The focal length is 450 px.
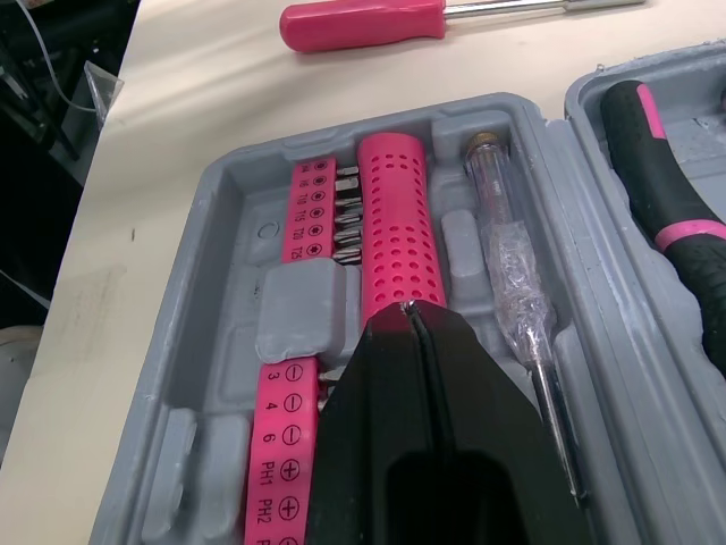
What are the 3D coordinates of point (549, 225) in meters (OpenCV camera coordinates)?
(0.049, -0.012, 0.116)

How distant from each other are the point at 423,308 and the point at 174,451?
0.232 ft

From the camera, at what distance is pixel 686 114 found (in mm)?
139

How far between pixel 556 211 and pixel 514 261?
0.056 ft

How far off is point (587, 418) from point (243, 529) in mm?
79

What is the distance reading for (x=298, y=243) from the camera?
0.450ft

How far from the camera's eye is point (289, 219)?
0.144 meters

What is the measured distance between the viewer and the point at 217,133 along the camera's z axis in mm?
231

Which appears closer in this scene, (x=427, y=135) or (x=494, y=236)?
(x=494, y=236)

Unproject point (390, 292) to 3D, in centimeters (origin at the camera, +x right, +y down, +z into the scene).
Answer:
(0.7, 0.5, 11.5)

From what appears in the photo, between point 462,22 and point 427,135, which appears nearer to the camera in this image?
point 427,135

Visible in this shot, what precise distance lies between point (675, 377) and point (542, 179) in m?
0.059

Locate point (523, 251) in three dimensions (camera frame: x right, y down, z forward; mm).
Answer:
(42, -6, 117)

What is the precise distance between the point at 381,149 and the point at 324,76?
0.112m

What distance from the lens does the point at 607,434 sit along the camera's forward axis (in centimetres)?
8.8

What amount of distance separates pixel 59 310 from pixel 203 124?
0.390ft

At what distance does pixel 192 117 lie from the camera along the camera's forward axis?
0.812 feet

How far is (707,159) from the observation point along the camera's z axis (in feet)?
0.424

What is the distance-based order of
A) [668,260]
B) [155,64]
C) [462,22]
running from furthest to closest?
1. [155,64]
2. [462,22]
3. [668,260]

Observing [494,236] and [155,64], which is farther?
[155,64]

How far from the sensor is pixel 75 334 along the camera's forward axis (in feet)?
0.566

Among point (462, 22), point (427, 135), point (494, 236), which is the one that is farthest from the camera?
point (462, 22)

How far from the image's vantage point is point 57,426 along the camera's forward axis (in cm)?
15.1
